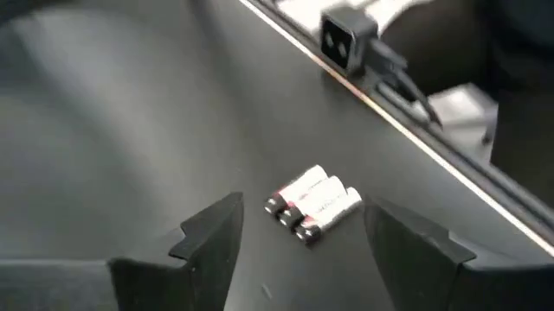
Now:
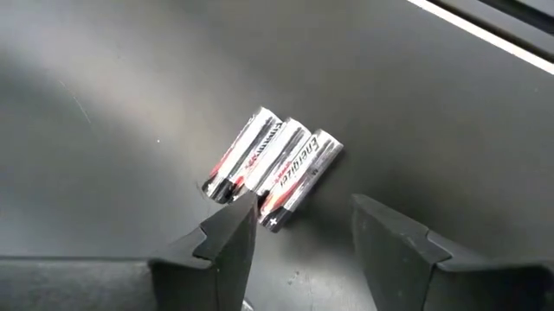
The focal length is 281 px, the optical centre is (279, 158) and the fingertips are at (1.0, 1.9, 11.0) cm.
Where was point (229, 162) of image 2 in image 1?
[287, 190]
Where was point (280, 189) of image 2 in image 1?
[316, 215]
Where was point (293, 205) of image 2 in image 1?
[324, 228]
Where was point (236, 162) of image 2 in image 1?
[291, 192]
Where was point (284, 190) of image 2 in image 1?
[319, 216]
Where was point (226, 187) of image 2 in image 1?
[281, 204]
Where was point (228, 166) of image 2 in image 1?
[285, 192]
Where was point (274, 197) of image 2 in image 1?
[313, 219]
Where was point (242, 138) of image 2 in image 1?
[300, 179]
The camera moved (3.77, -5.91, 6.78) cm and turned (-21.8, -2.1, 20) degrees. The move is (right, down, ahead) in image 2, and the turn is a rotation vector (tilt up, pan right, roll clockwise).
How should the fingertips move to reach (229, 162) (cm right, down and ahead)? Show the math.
Match in image 1: (287, 190)
Lens distortion: small
Without the rotation = (287, 190) rotated by (21.8, 2.1, -20) degrees = (289, 77)
Shift in y = 77 - 162 = -85 px
Pixels from centre = 77 - 158 = -81 px
Depth = (focal length × move down - pixels from centre × move ahead) / shift = (281 × (-5.91) - (-81) × 6.78) / (-85) = (-1660.71 - (-549.18)) / (-85) = -1111.53 / (-85) = 13.1 cm
Right of the camera = (x - centre x) × depth / focal length = (229 - 279) × 13.1 / 281 = -2.3 cm
Down from the camera = (y - centre y) × depth / focal length = (162 - 158) × 13.1 / 281 = 0.2 cm
Offset = (right, down, depth) - fingertips = (-2.3, 0.2, 13.1) - (1.0, 1.9, 11.0) = (-3.3, -1.7, 2.1) cm
Between the fingers? no
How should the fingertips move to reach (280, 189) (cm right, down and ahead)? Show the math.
Match in image 1: (316, 215)
Lens distortion: small
Without the rotation = (316, 215) rotated by (21.8, 2.1, -20) degrees = (325, 91)
Shift in y = 91 - 189 = -98 px
Pixels from centre = 91 - 158 = -67 px
Depth = (focal length × move down - pixels from centre × move ahead) / shift = (281 × (-5.91) - (-67) × 6.78) / (-98) = (-1660.71 - (-454.26)) / (-98) = -1206.45 / (-98) = 12.3 cm
Right of the camera = (x - centre x) × depth / focal length = (280 - 279) × 12.3 / 281 = 0.0 cm
Down from the camera = (y - centre y) × depth / focal length = (189 - 158) × 12.3 / 281 = 1.4 cm
Offset = (right, down, depth) - fingertips = (0.0, 1.4, 12.3) - (1.0, 1.9, 11.0) = (-1.0, -0.5, 1.3) cm
Between the fingers? maybe
